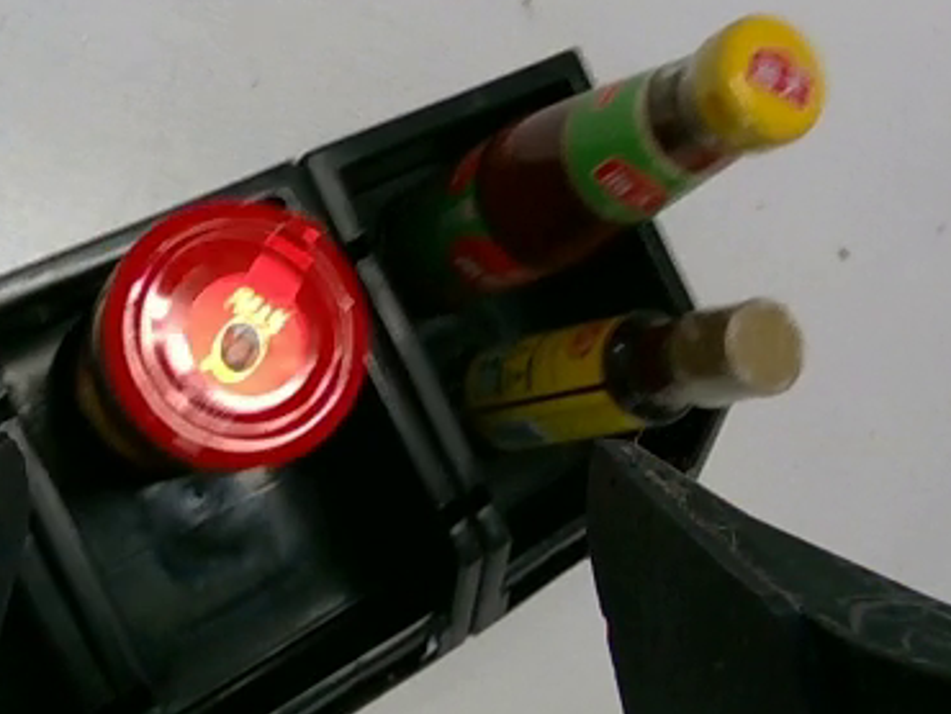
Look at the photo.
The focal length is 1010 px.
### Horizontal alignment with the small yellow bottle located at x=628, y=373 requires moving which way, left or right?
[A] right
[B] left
[A] right

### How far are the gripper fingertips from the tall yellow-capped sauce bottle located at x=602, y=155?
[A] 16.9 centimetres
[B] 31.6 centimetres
[A] 16.9 centimetres

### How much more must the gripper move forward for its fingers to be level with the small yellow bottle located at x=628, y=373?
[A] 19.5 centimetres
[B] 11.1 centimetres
[B] 11.1 centimetres

